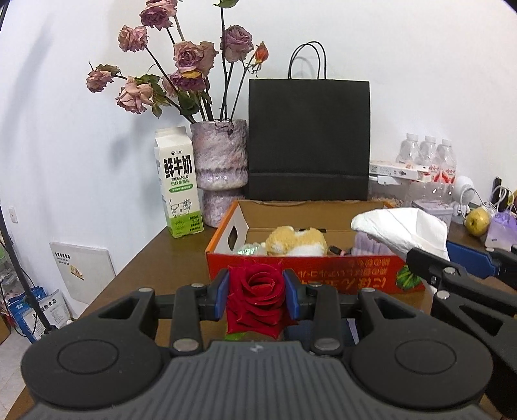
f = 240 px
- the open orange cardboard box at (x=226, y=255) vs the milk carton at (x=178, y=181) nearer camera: the open orange cardboard box
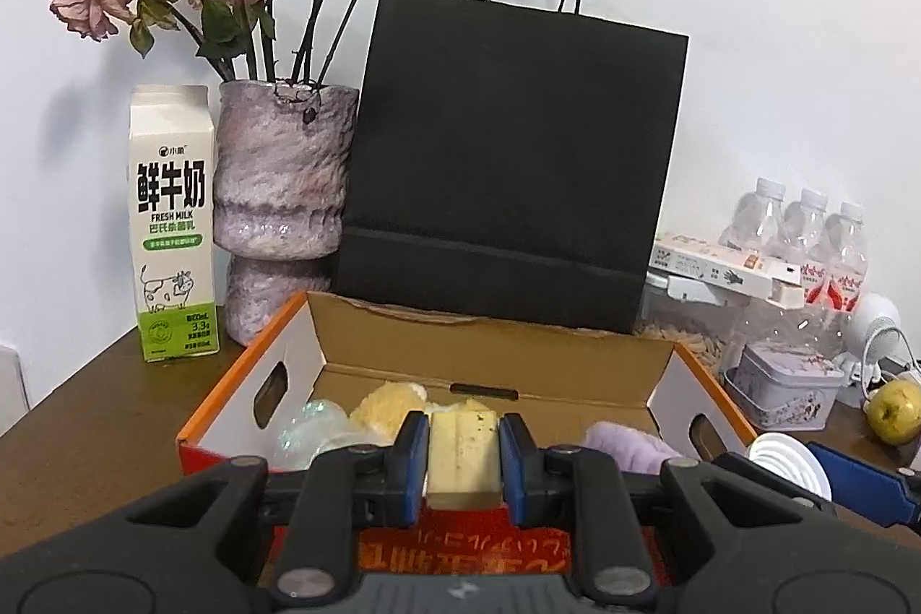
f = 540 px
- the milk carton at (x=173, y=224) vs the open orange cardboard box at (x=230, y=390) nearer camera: the open orange cardboard box
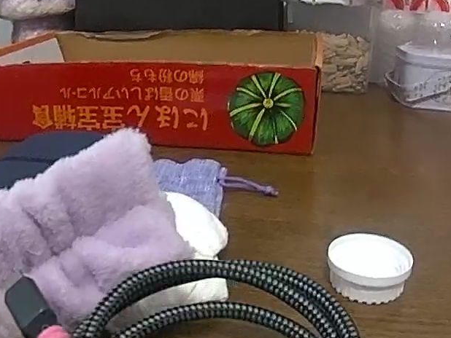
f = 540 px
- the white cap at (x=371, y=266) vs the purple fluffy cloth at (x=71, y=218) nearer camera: the purple fluffy cloth
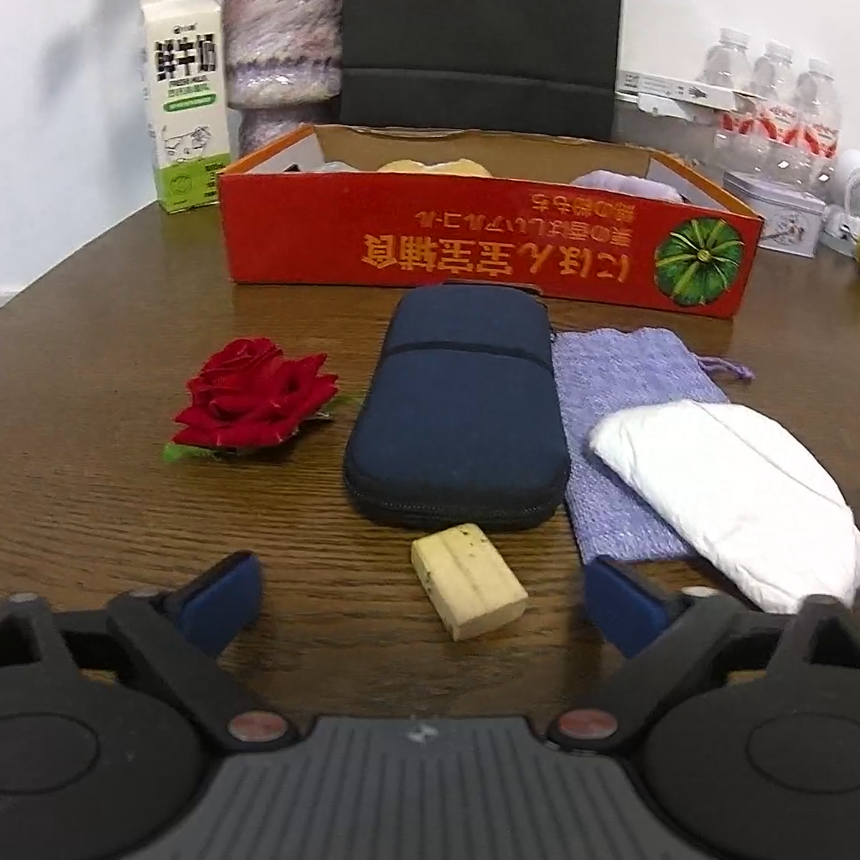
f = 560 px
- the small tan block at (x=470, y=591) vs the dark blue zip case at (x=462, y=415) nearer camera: the small tan block
